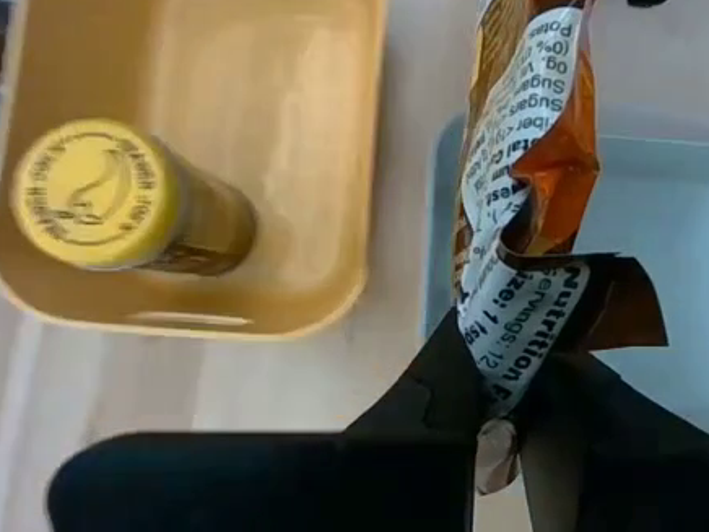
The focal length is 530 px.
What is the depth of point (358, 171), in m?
0.279
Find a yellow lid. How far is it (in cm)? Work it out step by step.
Pixel: (96, 199)
Endpoints: (95, 119), (95, 267)
Span in the image = 267 − 119 = 148 px
Physical span ≈ 4.8 cm
Depth = focal length × physical span ÷ span in the image = 530 × 4.8 ÷ 148 = 17.2 cm
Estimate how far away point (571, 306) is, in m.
0.074
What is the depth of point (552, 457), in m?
0.069
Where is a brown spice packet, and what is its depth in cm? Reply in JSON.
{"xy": [539, 293], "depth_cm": 7.3}
